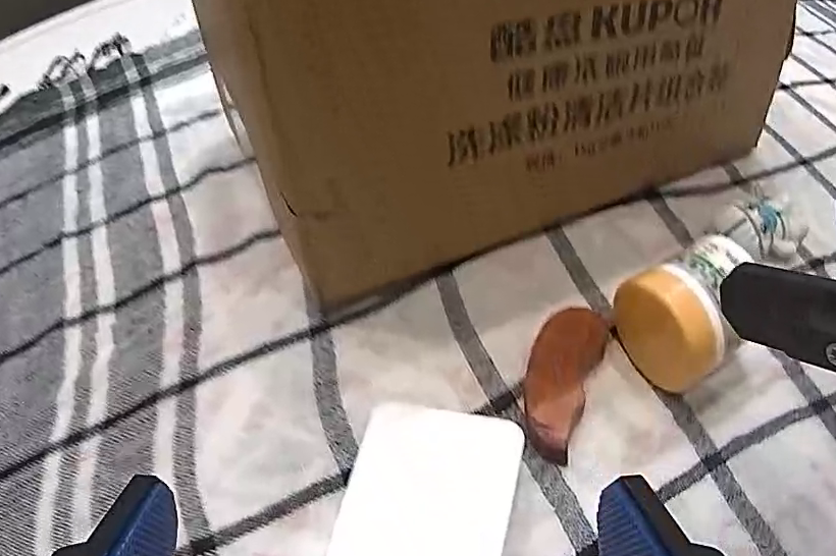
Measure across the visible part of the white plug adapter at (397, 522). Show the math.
Physical size: about 4.4 cm
Edges: (338, 508), (504, 549)
Apparent size = sqrt((504 - 338)^2 + (549 - 508)^2) = 171 px
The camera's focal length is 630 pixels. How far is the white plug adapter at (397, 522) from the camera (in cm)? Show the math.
Distance = focal length * physical size / apparent size = 630 * 4.4 / 171 = 16.2 cm
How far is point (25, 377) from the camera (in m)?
0.224
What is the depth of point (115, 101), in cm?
35.9
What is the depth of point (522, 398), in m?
0.201
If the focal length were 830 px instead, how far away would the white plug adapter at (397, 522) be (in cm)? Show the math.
Distance = focal length * physical size / apparent size = 830 * 4.4 / 171 = 21.4 cm
